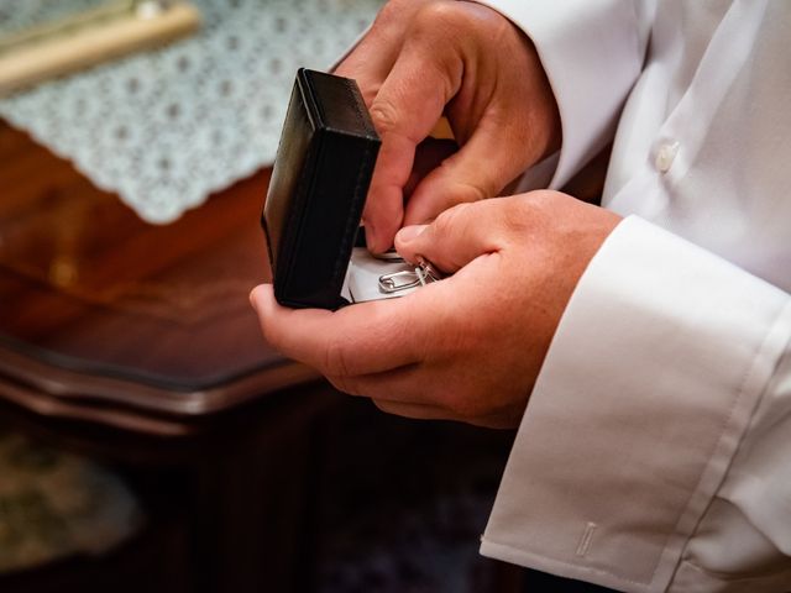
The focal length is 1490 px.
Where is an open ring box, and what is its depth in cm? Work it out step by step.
Location: (328, 203)
Opposite edges: (313, 72), (338, 307)
Span in the image = sqrt((338 - 313)^2 + (307 - 72)^2) = 236 px
Actual span: about 8.0 cm
Distance = focal length * actual span / span in the image = 1490 * 8.0 / 236 = 50.5 cm
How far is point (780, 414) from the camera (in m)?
0.49
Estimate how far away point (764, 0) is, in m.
0.55
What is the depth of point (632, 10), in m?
0.62
